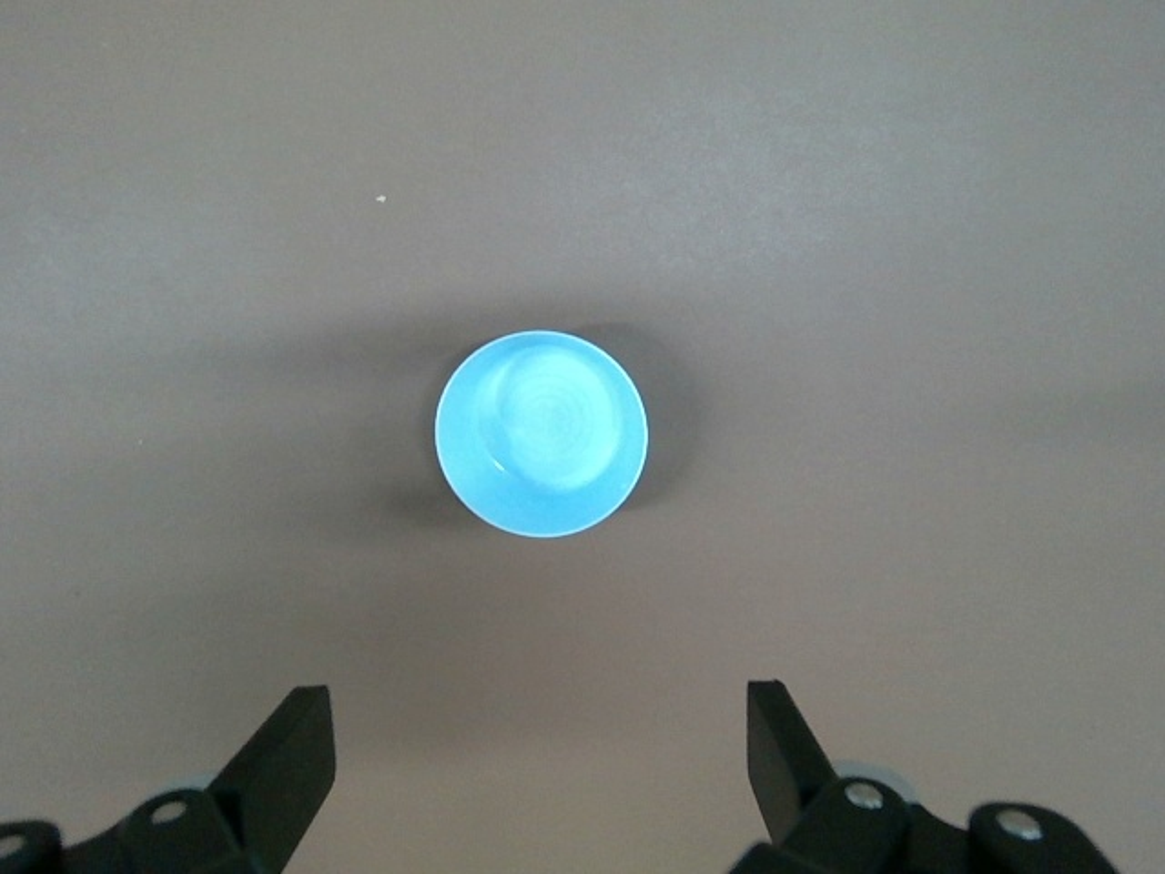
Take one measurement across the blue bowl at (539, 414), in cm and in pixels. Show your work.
True size ≈ 12.2 cm
Edge pixels: (435, 434), (647, 434)
Apparent size = 647 - 435 = 212 px
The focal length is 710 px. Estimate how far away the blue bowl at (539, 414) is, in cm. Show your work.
Depth = focal length · true size / apparent size = 710 · 12.2 / 212 = 40.9 cm
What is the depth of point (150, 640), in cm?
48.6
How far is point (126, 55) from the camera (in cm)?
40.0
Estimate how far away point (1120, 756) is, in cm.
48.3
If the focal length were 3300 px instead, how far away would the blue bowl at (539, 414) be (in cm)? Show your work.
Depth = focal length · true size / apparent size = 3300 · 12.2 / 212 = 189.9 cm
